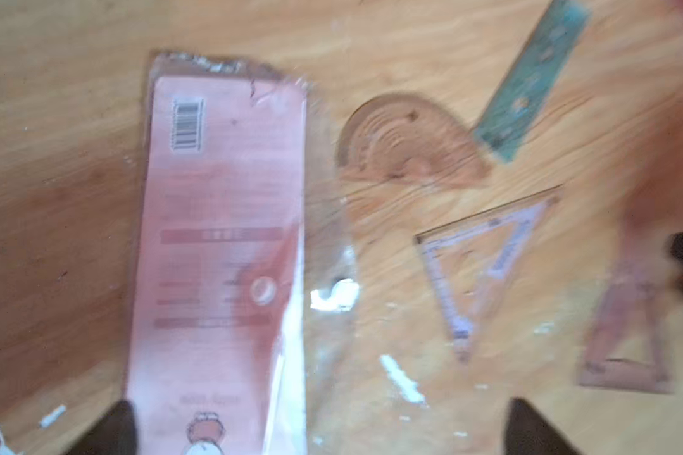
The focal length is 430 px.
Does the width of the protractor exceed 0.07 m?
No.
